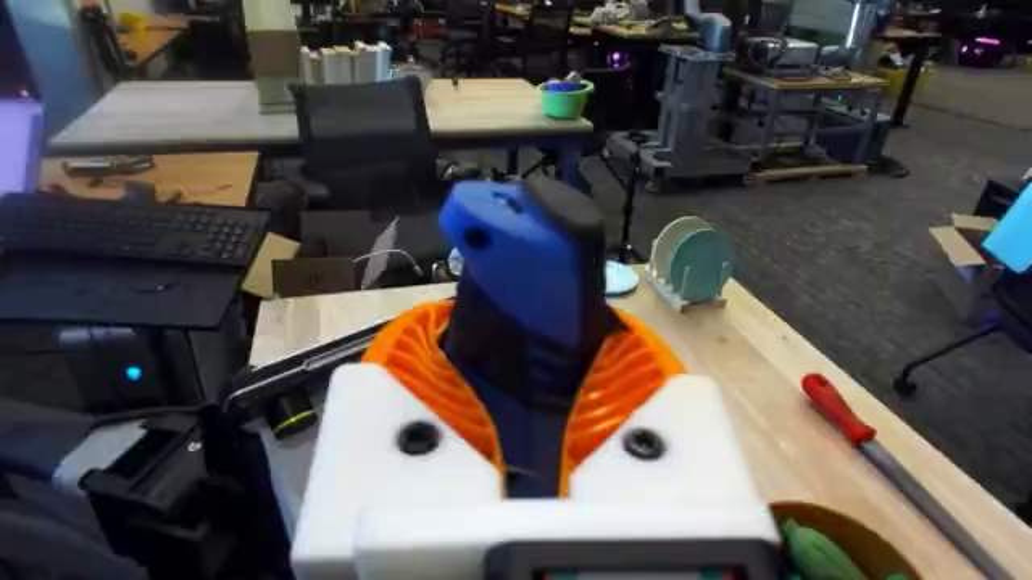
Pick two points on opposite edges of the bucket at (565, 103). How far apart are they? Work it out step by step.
True size ~ 18.3 cm
Edges: (542, 99), (586, 99)
Size in the image = 586 - 542 = 44 px
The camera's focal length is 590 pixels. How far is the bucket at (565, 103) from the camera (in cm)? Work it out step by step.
Depth = focal length * true size / size in the image = 590 * 18.3 / 44 = 245.4 cm
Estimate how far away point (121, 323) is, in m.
0.839
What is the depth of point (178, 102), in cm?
236.4
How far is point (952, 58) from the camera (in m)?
5.976
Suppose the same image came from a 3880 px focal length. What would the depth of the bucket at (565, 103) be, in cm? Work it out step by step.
Depth = focal length * true size / size in the image = 3880 * 18.3 / 44 = 1613.7 cm
